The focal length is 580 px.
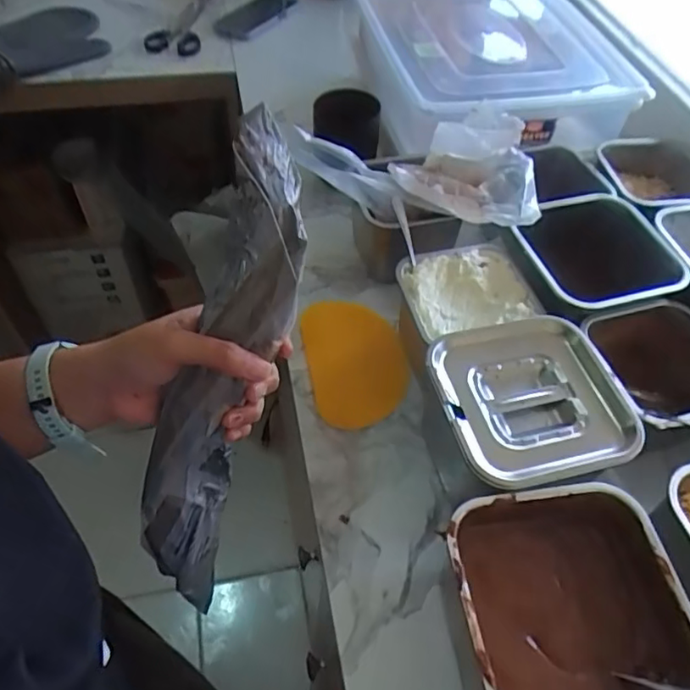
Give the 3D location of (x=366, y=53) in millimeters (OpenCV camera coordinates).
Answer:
(30, -410, 822)

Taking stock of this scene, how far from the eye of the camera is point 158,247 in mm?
1209

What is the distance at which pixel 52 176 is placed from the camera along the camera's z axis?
1.109 m

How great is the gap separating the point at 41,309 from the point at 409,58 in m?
1.009

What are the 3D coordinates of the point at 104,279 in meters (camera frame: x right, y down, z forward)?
(-0.527, -0.144, 1.281)

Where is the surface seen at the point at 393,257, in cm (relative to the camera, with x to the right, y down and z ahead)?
(5.0, -9.0, 60.0)

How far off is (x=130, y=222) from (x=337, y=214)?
63.0 cm

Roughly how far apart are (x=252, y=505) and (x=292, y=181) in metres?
1.068

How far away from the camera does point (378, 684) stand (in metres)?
0.468

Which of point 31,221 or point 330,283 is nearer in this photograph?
point 330,283

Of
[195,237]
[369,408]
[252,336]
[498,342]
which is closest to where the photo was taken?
[252,336]

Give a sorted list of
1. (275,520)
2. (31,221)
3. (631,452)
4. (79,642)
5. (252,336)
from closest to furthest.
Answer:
1. (79,642)
2. (252,336)
3. (631,452)
4. (31,221)
5. (275,520)

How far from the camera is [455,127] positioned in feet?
1.706

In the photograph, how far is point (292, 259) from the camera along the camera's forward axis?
1.180 feet

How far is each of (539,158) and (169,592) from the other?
3.348ft

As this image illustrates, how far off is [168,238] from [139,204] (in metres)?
0.082

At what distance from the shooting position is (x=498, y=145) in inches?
21.20

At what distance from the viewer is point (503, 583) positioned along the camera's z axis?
39.5 cm

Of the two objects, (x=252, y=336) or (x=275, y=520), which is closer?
(x=252, y=336)

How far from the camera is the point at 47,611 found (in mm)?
225

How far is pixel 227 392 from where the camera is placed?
361 millimetres

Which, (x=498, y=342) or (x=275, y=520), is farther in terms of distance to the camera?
(x=275, y=520)

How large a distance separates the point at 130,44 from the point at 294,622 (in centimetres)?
120.8
